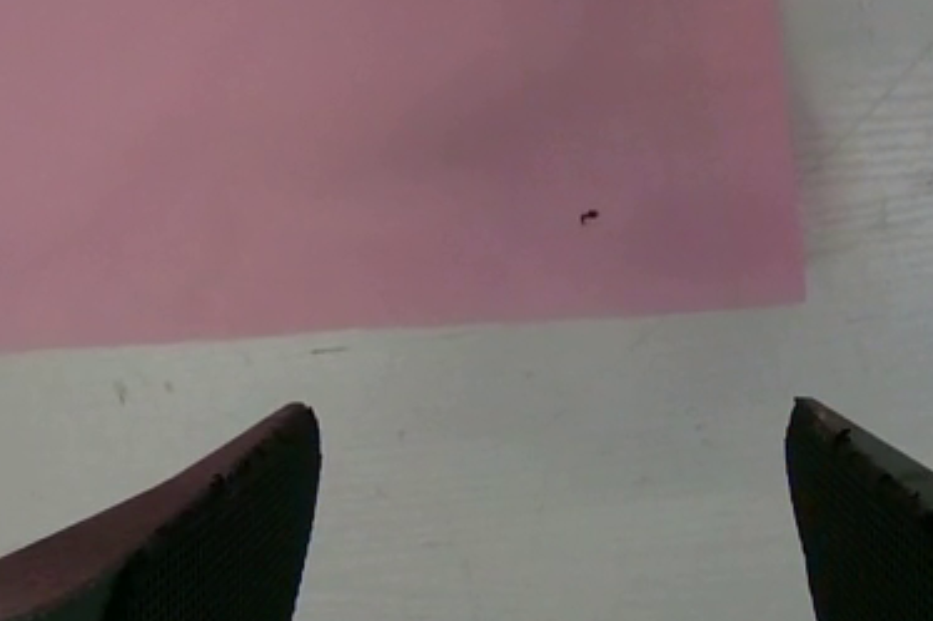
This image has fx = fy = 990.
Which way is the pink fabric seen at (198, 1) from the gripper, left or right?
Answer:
Left, judging by the image.
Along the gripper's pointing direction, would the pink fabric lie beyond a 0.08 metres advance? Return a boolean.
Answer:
True
